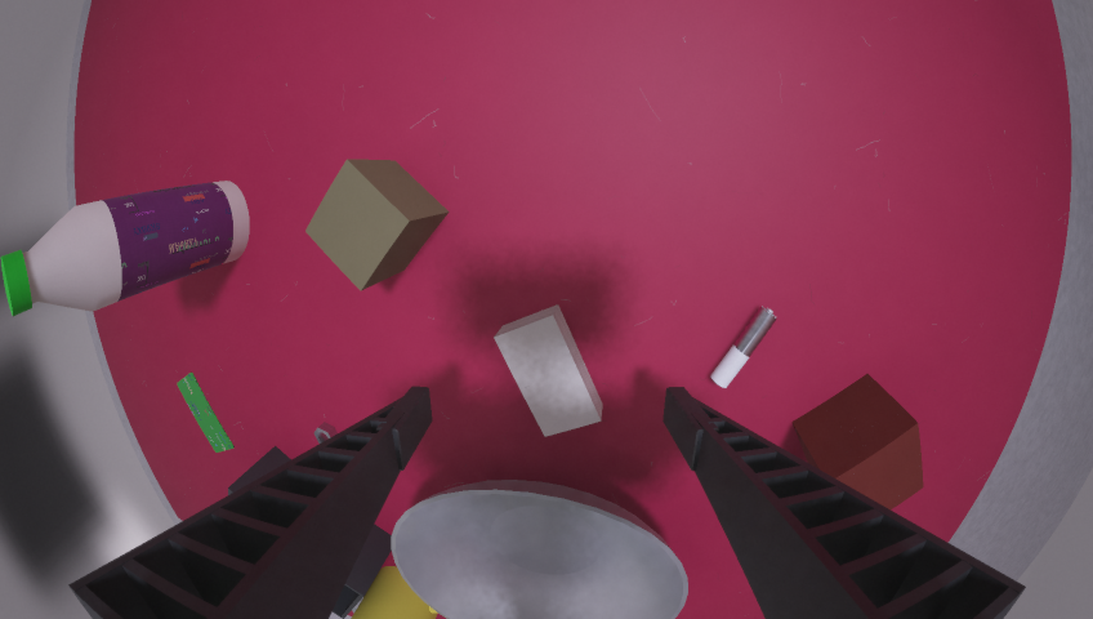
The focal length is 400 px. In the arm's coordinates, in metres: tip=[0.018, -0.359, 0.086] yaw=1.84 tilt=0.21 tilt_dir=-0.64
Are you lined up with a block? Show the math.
Block: at (549, 372)
Going straight down, the gripper lands at: (565, 352)
Error right in the image ~ -0.007 m
Error up in the image ~ -0.011 m
Image right, in the arm's axes = (cos(yaw), sin(yaw)) = (cos(1.84), sin(1.84)) = (-0.266, 0.964)
Image up, in the arm's axes = (-sin(yaw), cos(yaw)) = (-0.964, -0.266)
Move = error right * image right + error up * image up = -0.007 * (-0.266, 0.964) + (-0.011) * (-0.964, -0.266) = (0.012, -0.004) m
Goal = tip + move = (0.018, -0.359) + (0.012, -0.004) = (0.030, -0.363) m
Distance to move = sqrt(0.012**2 + (-0.004)**2) = 0.013 m
Lined up (within 0.02 m)? 0.013 < 0.02, so yes
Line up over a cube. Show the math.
Cube: at (374, 221)
Going straight down, the gripper lands at: (565, 352)
Error right in the image ~ -0.078 m
Error up in the image ~ 0.064 m
Image right, in the arm's axes = (cos(yaw), sin(yaw)) = (cos(1.84), sin(1.84)) = (-0.266, 0.964)
Image up, in the arm's axes = (-sin(yaw), cos(yaw)) = (-0.964, -0.266)
Move = error right * image right + error up * image up = -0.078 * (-0.266, 0.964) + 0.064 * (-0.964, -0.266) = (-0.041, -0.092) m
Goal = tip + move = (0.018, -0.359) + (-0.041, -0.092) = (-0.023, -0.451) m
Distance to move = sqrt((-0.041)**2 + (-0.092)**2) = 0.101 m
Lined up before the move (within 0.02 m)? 0.101 >= 0.02, so no
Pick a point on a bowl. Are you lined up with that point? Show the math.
Bowl: at (535, 555)
Going straight down, the gripper lands at: (565, 352)
Error right in the image ~ -0.019 m
Error up in the image ~ -0.170 m
Image right, in the arm's axes = (cos(yaw), sin(yaw)) = (cos(1.84), sin(1.84)) = (-0.266, 0.964)
Image up, in the arm's axes = (-sin(yaw), cos(yaw)) = (-0.964, -0.266)
Move = error right * image right + error up * image up = -0.019 * (-0.266, 0.964) + (-0.170) * (-0.964, -0.266) = (0.169, 0.027) m
Goal = tip + move = (0.018, -0.359) + (0.169, 0.027) = (0.187, -0.332) m
Distance to move = sqrt(0.169**2 + 0.027**2) = 0.171 m
Lined up (within 0.02 m)? 0.171 >= 0.02, so no
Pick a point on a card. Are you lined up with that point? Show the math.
Card: at (204, 414)
Going straight down, the gripper lands at: (565, 352)
Error right in the image ~ -0.363 m
Error up in the image ~ -0.116 m
Image right, in the arm's axes = (cos(yaw), sin(yaw)) = (cos(1.84), sin(1.84)) = (-0.266, 0.964)
Image up, in the arm's axes = (-sin(yaw), cos(yaw)) = (-0.964, -0.266)
Move = error right * image right + error up * image up = -0.363 * (-0.266, 0.964) + (-0.116) * (-0.964, -0.266) = (0.208, -0.319) m
Goal = tip + move = (0.018, -0.359) + (0.208, -0.319) = (0.226, -0.678) m
Distance to move = sqrt(0.208**2 + (-0.319)**2) = 0.381 m
Lined up (within 0.02 m)? 0.381 >= 0.02, so no
